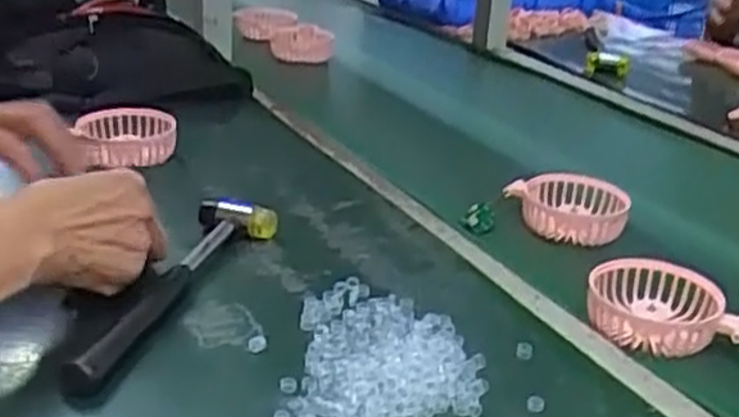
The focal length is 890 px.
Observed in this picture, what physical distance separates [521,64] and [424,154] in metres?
0.21

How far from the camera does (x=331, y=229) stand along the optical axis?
2.420ft

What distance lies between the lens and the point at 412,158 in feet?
4.58

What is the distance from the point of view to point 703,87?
1429 mm

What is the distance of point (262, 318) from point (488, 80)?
92.1cm

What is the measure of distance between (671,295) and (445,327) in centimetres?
18.3

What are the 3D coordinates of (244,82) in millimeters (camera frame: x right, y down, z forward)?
(-148, -148, 1052)

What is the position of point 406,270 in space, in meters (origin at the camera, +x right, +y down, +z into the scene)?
(0.027, 0.046, 0.657)

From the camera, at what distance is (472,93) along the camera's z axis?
1438 mm

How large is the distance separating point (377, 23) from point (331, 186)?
0.97 m

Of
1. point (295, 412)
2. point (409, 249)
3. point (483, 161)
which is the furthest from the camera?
point (483, 161)

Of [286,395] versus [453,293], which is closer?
[286,395]

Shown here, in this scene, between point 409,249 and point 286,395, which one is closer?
point 286,395

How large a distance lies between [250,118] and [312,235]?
12.55 inches

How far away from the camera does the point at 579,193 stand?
820mm

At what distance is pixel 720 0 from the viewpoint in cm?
152.6

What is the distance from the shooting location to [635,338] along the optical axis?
1.989 feet

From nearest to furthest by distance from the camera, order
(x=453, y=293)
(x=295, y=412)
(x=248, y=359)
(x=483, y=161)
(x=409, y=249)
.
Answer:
(x=295, y=412), (x=248, y=359), (x=453, y=293), (x=409, y=249), (x=483, y=161)

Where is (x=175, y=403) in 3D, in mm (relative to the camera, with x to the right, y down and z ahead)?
(-113, 113, 515)

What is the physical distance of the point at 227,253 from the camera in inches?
27.03

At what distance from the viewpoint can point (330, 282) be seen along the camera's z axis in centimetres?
64.3

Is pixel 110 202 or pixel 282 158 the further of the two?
pixel 282 158

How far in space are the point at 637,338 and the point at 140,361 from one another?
1.081 ft
